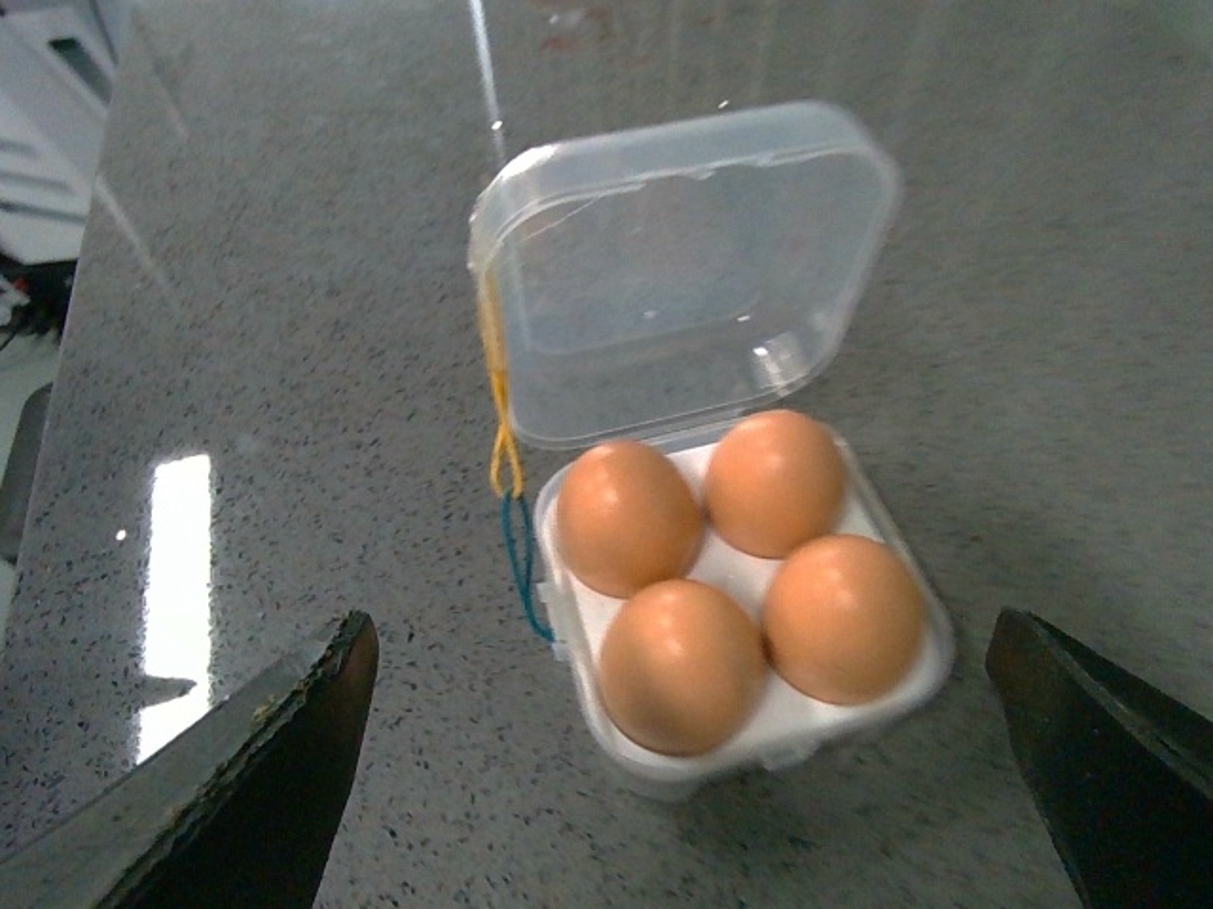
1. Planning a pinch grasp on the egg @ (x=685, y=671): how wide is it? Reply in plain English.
My estimate is 1.6 inches.
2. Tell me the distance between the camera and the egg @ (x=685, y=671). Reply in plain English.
The depth is 7.0 inches.
